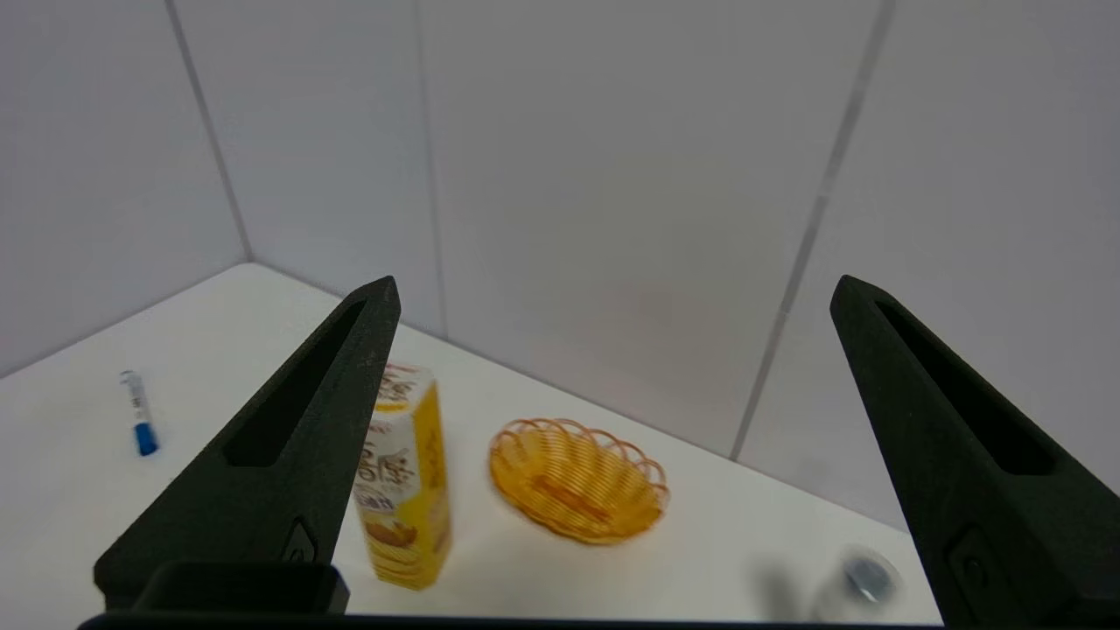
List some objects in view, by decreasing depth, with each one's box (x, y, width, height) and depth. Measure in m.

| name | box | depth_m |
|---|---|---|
| blue and white marker | [120, 370, 38, 86] | 0.598 |
| yellow woven basket | [489, 419, 179, 125] | 0.566 |
| yellow snack box | [353, 363, 98, 226] | 0.414 |

